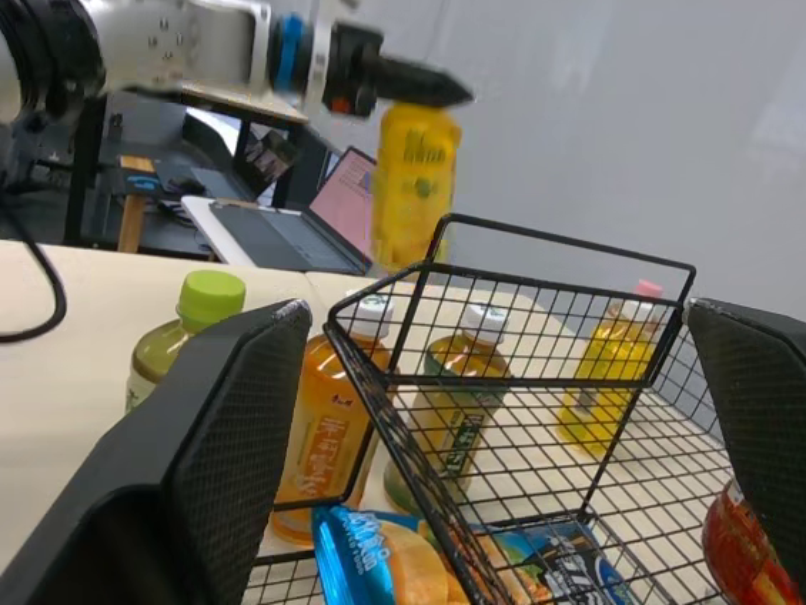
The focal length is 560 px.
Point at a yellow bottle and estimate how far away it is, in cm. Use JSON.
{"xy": [420, 137], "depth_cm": 38.0}
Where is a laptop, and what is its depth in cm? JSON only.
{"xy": [324, 237], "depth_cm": 127.6}
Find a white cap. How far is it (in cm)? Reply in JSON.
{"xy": [482, 323], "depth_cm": 35.2}
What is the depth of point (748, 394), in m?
0.084
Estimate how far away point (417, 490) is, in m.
0.150
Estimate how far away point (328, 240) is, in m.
1.271
